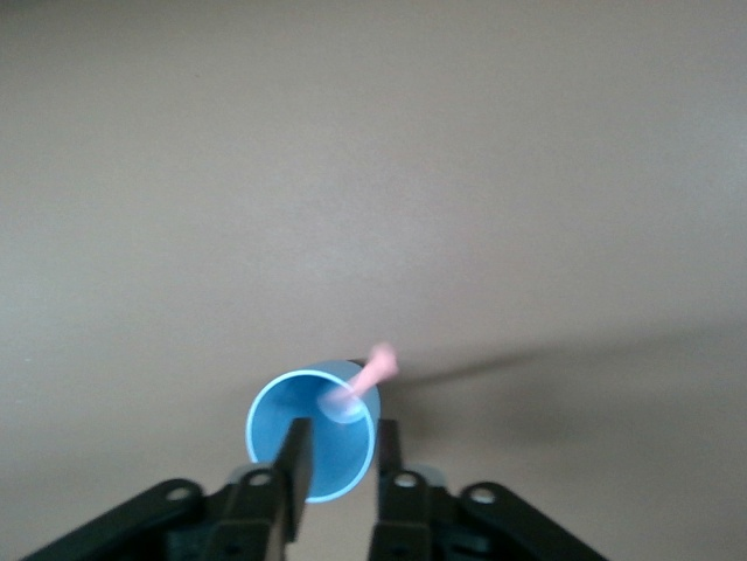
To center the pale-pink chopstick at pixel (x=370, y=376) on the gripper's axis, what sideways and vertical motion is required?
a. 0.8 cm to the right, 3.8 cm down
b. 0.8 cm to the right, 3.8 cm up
a
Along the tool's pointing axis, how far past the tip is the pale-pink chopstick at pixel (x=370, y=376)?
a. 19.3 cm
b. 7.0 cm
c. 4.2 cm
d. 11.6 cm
a
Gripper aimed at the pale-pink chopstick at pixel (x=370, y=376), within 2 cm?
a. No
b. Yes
a
